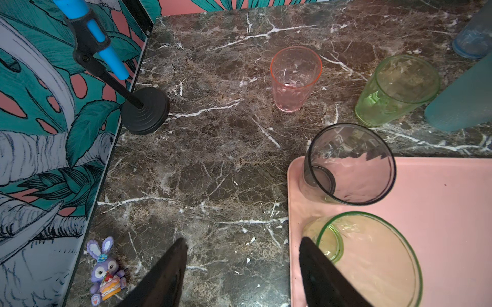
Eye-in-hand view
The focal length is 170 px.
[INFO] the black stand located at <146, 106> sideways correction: 211 millimeters left
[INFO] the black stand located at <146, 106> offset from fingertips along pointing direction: 335 millimeters
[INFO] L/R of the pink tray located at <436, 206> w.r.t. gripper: Right
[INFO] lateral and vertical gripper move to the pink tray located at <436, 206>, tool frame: 311 millimeters right and 111 millimeters down
